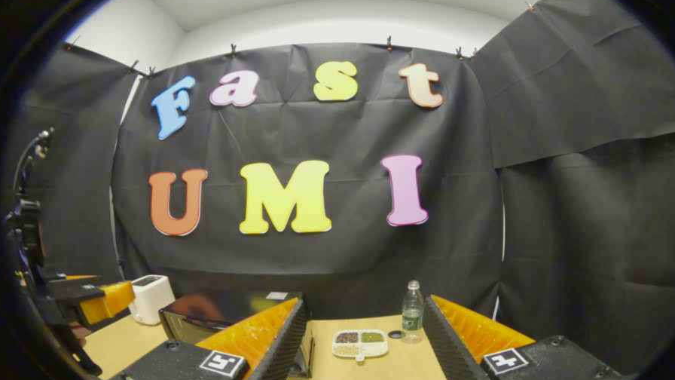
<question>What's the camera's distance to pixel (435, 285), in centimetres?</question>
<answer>Its depth is about 84.3 cm.</answer>
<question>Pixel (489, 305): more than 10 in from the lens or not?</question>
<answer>yes</answer>
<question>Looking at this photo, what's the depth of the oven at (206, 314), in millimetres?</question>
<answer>Approximately 435 mm.</answer>
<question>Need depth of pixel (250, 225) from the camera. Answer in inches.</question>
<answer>About 36.1 in from the camera.</answer>
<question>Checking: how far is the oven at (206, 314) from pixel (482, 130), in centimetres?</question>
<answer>Roughly 129.0 cm.</answer>
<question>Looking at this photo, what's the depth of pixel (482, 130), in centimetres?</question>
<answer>95.5 cm or so.</answer>
